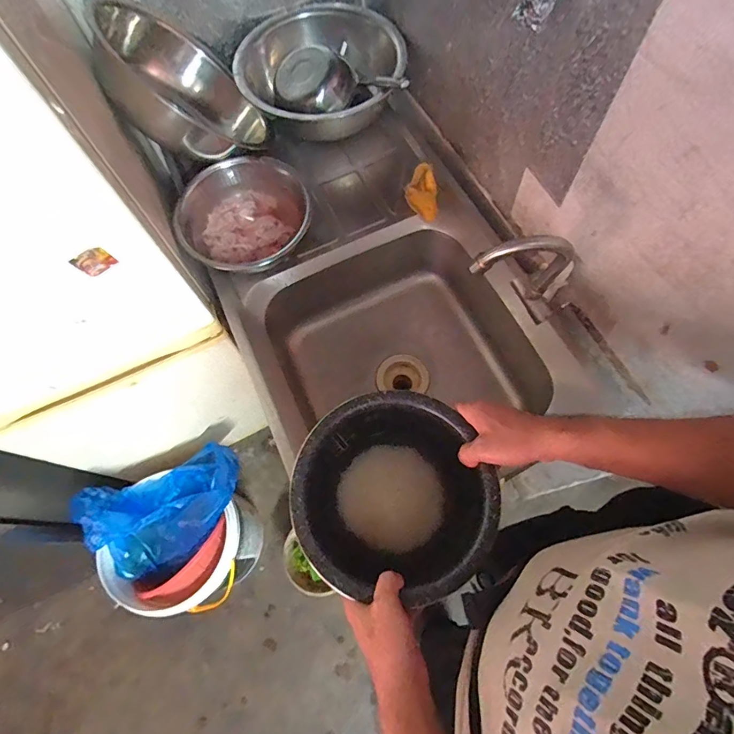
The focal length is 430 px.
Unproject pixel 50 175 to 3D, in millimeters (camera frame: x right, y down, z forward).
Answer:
(-342, -206, 463)

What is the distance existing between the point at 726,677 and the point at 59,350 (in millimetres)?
840

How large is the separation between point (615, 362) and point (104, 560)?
115.4 cm

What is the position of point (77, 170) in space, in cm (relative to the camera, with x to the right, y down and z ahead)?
(-31.8, -21.6, 47.3)

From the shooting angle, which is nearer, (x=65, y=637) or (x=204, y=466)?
(x=204, y=466)

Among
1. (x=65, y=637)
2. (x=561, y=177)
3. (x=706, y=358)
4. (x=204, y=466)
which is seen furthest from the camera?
(x=65, y=637)

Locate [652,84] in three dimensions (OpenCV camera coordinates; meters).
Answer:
(0.298, -0.295, 0.448)

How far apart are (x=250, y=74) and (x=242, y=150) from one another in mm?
213

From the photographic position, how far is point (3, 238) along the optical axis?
49.1 cm

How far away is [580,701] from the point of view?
24.6 cm

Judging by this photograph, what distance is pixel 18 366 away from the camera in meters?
0.682

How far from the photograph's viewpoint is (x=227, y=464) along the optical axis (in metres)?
1.050

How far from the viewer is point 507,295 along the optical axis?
76.2 cm

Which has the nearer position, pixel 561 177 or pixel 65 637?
pixel 561 177

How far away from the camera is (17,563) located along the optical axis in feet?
4.363

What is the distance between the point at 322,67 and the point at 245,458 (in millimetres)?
1153

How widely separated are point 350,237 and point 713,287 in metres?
0.563

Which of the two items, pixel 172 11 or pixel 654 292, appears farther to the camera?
pixel 172 11

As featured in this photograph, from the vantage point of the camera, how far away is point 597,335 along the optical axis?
696mm

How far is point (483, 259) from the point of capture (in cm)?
50.5

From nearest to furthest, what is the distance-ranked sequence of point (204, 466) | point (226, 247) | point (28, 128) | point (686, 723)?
point (686, 723) → point (28, 128) → point (226, 247) → point (204, 466)

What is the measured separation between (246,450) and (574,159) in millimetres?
1270

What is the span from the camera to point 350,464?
605 millimetres
